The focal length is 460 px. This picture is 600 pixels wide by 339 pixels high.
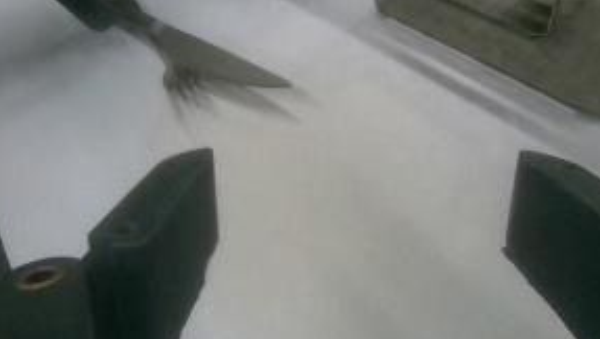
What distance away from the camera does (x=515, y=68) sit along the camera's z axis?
0.215 m

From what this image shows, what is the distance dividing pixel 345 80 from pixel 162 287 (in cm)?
19.8

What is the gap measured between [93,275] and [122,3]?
0.336m

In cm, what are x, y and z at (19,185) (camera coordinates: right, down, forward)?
(-15.7, 0.9, 26.3)

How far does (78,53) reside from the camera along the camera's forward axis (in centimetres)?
32.8

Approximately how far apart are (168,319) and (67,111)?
25.7 centimetres

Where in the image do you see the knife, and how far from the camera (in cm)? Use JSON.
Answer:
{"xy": [218, 65], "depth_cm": 26.2}

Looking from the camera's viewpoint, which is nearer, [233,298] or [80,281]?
[80,281]

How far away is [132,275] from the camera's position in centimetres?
6.8

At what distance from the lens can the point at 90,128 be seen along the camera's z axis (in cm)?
27.8

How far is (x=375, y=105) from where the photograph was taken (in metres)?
0.236

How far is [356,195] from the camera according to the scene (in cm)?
20.7

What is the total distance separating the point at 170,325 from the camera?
0.077 meters

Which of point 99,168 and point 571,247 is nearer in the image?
point 571,247

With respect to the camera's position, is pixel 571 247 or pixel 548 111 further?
pixel 548 111

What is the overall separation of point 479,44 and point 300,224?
0.128 m

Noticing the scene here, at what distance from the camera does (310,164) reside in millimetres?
223

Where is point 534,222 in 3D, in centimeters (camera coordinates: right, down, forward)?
(4.7, 1.1, 8.9)
